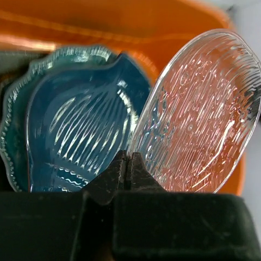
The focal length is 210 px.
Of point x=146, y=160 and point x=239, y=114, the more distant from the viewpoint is point x=239, y=114.
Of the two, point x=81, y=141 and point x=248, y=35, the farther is point x=248, y=35.
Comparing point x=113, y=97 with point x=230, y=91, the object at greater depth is point x=113, y=97.
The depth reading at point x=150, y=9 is 231 millimeters.
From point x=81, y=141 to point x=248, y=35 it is 654 millimeters.
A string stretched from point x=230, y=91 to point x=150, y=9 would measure 123 millimeters.
